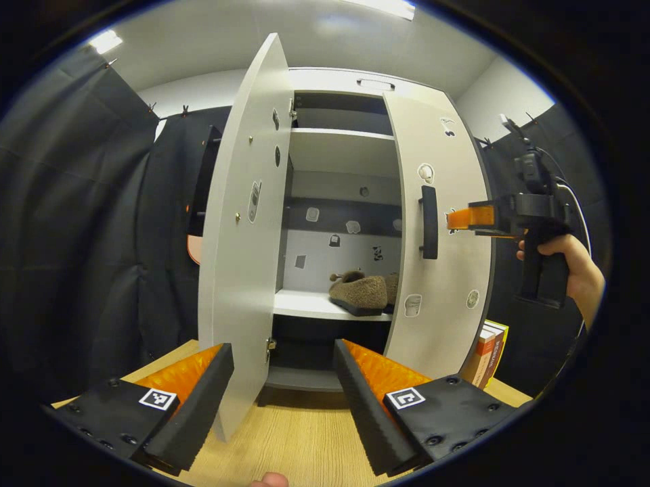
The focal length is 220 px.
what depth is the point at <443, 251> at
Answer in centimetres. 38.7
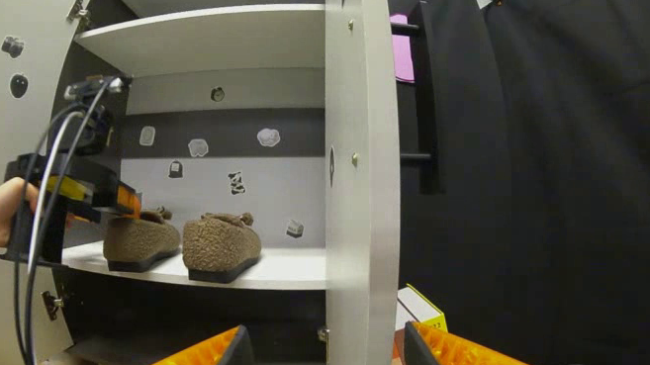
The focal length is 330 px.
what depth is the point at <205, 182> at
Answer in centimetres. 69.3
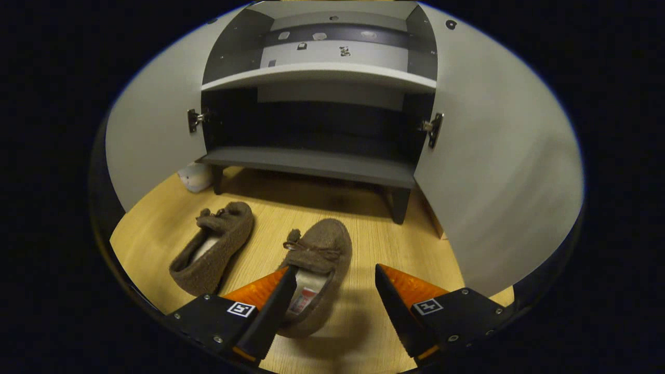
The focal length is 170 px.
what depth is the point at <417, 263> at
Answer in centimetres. 26.7
